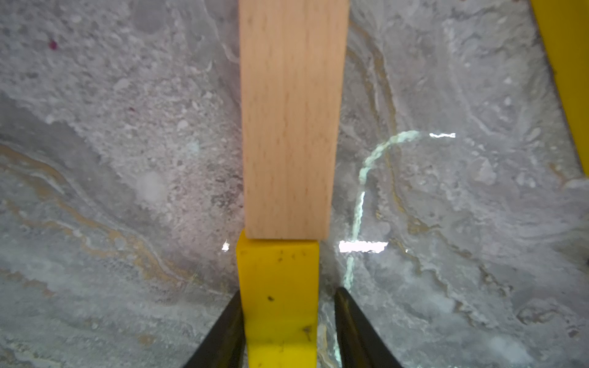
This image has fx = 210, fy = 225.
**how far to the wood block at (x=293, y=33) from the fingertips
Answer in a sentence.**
The straight-line distance between the gripper tips and the wood block at (x=293, y=33) is 96 millimetres.

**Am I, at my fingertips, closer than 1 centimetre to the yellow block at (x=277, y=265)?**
Nope

